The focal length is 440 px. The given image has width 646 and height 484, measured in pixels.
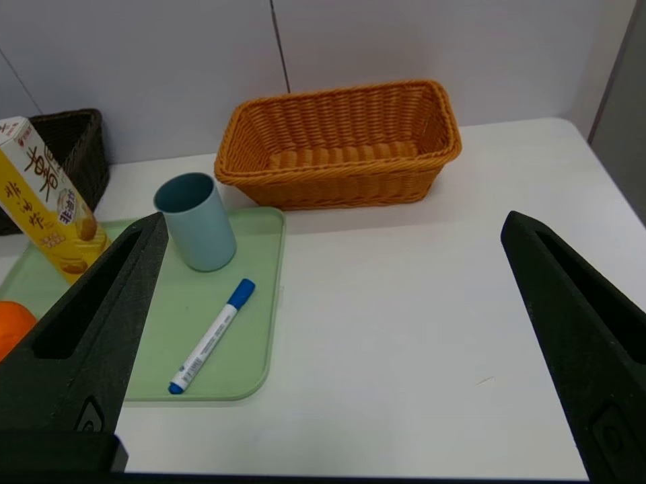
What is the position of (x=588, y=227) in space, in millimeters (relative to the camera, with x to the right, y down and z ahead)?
(292, -16, 498)

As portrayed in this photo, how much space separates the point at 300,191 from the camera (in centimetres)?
54.5

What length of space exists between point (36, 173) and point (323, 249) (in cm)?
31.5

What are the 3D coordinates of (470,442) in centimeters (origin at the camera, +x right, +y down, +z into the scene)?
(11.8, 16.2, 35.7)

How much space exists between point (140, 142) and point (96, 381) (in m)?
0.712

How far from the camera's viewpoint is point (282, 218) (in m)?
0.565

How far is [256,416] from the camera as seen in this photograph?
0.393 meters

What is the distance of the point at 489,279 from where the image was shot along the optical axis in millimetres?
465

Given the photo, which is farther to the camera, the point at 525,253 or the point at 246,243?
the point at 246,243

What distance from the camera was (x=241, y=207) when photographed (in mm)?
598

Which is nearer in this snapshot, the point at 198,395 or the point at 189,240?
the point at 198,395

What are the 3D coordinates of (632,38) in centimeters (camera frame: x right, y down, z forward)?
(40.9, -27.0, 60.3)

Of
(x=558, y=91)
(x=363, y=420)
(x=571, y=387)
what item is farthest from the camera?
(x=558, y=91)

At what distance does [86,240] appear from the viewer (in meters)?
0.485

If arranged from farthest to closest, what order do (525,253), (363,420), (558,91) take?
(558,91)
(363,420)
(525,253)

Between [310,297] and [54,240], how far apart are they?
288 millimetres

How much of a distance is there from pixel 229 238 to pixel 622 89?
0.593 m

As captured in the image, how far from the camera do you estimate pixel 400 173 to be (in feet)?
1.641

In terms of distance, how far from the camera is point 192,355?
425 mm

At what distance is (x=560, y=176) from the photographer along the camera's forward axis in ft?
1.841

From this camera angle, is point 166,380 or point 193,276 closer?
point 166,380

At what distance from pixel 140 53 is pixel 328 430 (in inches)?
21.66

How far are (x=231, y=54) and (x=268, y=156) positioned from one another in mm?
150
